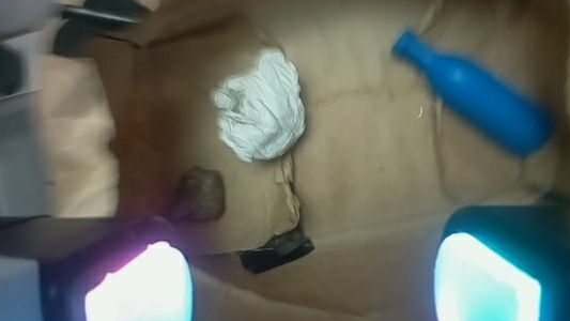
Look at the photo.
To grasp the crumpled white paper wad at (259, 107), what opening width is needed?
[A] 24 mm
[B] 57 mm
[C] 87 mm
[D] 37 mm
[B] 57 mm
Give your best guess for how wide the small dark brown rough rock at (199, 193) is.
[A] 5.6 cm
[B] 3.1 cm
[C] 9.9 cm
[B] 3.1 cm
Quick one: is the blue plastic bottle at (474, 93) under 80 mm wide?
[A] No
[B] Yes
[B] Yes
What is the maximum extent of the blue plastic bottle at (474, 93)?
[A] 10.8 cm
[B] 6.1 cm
[A] 10.8 cm
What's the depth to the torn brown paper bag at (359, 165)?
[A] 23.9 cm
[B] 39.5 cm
[A] 23.9 cm
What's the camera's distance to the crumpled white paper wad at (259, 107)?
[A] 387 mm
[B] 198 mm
[B] 198 mm
